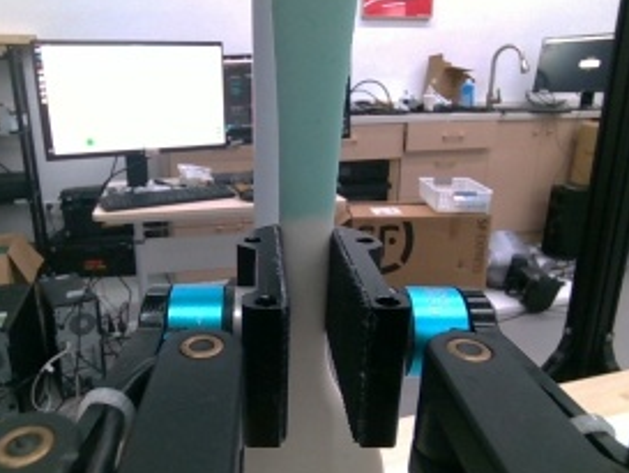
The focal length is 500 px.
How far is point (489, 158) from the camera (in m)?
2.94
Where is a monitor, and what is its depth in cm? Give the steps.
Position in the image: (132, 93)
Opposite edges: (39, 111), (223, 113)
Apparent span = √((223 - 39)² + (113 - 111)²) = 184 px
Real span ≈ 60.7 cm
Distance = focal length · real span / apparent span = 500 · 60.7 / 184 = 164.9 cm
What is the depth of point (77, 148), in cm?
162.6
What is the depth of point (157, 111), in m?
1.70
